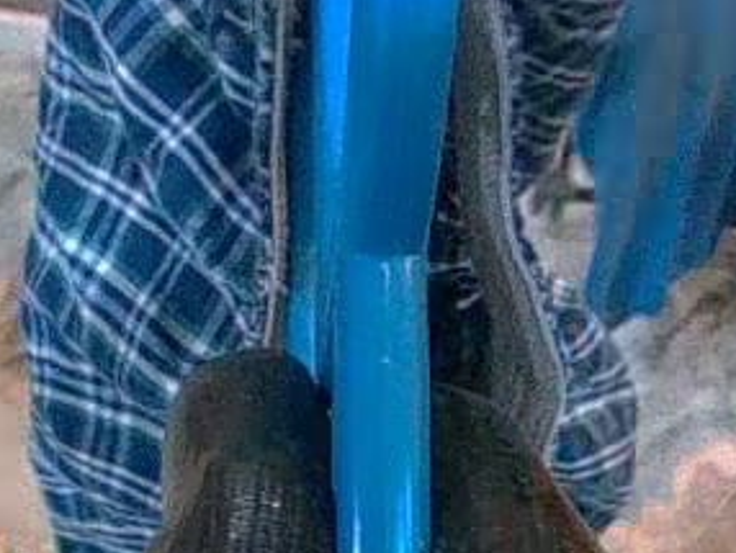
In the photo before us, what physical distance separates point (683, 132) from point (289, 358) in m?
0.900

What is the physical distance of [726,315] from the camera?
4.353 ft

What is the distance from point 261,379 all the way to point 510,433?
2.0 cm

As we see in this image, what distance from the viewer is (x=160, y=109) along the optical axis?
16.5 centimetres

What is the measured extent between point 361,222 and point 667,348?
1.255 m

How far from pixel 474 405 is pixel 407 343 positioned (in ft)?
0.038

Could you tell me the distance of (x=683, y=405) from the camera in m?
1.204

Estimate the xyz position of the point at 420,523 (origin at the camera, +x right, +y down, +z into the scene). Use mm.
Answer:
(4, 16, 69)

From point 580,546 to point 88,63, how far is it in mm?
129

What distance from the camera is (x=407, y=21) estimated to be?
0.246 ft

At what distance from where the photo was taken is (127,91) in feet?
0.550

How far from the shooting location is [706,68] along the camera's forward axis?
90.5 centimetres

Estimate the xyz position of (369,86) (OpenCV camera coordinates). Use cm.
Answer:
(0.0, -1.3, 7.6)

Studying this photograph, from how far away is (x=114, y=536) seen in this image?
209 mm

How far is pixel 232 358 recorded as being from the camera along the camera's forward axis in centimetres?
8.9

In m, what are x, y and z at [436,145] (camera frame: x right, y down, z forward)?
(0.005, -0.009, 0.077)

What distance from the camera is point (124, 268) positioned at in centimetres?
17.8

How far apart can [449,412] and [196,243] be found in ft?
0.299
